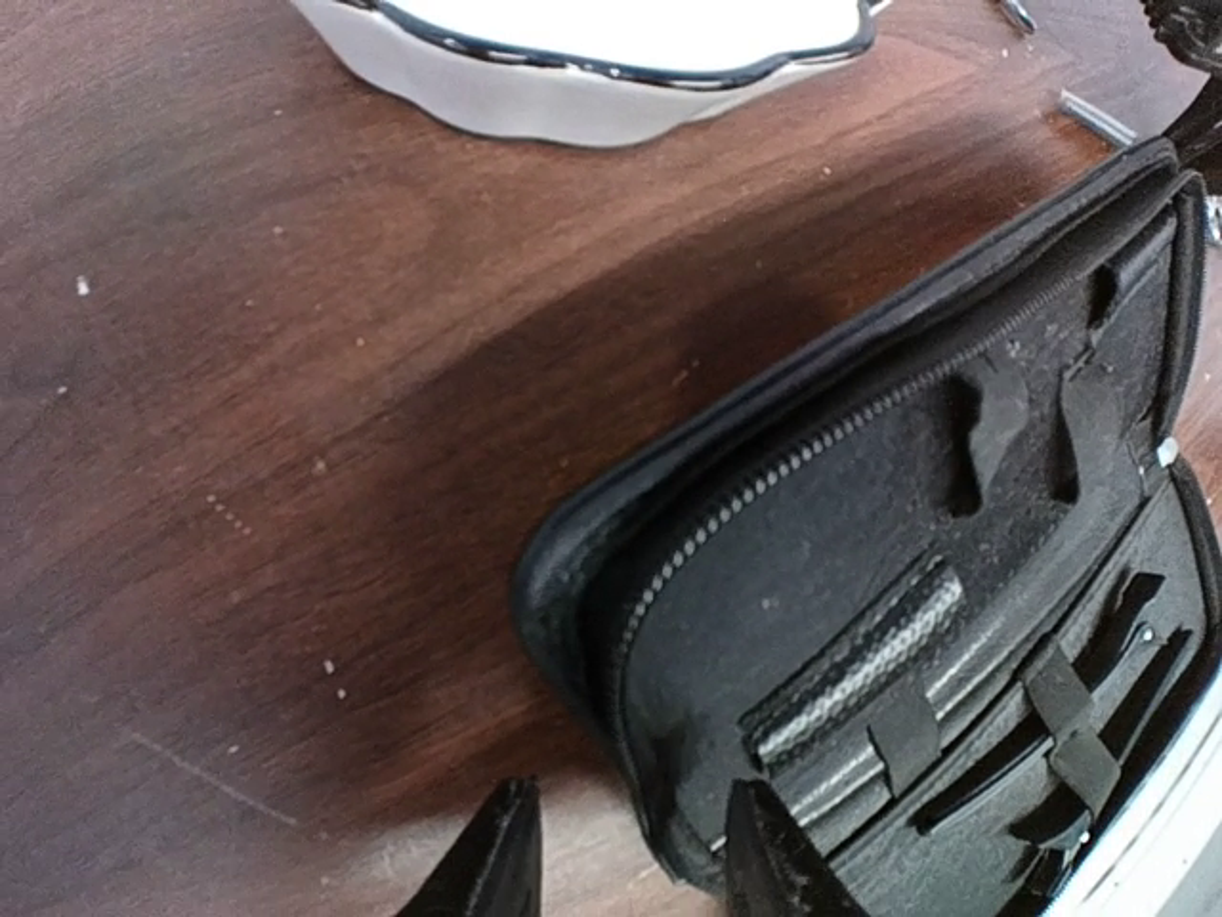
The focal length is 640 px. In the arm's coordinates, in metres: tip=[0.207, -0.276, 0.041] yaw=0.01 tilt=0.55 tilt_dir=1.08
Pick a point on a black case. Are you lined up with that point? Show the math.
Black case: at (905, 587)
Where the gripper would land: (588, 744)
Gap right in the image ≈ 0.059 m
Gap up in the image ≈ 0.032 m
Image right, in the arm's axes = (cos(yaw), sin(yaw)) = (cos(0.01), sin(0.01)) = (1.000, 0.010)
Image up, in the arm's axes = (-sin(yaw), cos(yaw)) = (-0.010, 1.000)
Move = gap right × image right + gap up × image up = 0.059 × (1.000, 0.010) + 0.032 × (-0.010, 1.000) = (0.059, 0.033) m
New position = tip + move = (0.207, -0.276) + (0.059, 0.033) = (0.266, -0.243) m
Distance to move = √(0.059² + 0.033²) = 0.068 m
Lined up (within 0.02 m)? 0.068 ≥ 0.02, so no
